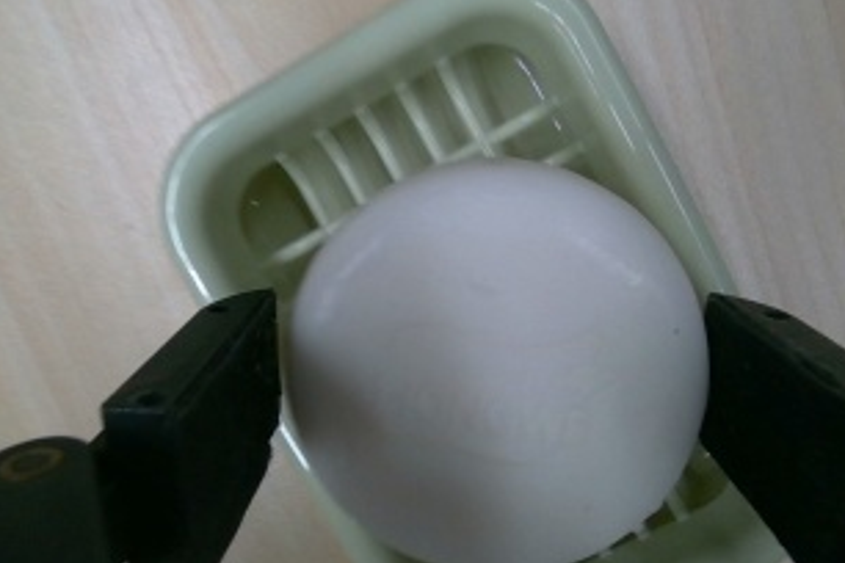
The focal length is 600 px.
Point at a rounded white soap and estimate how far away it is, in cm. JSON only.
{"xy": [498, 365], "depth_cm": 6.9}
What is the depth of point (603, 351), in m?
0.069
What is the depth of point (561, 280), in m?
0.069
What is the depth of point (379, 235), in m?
0.070
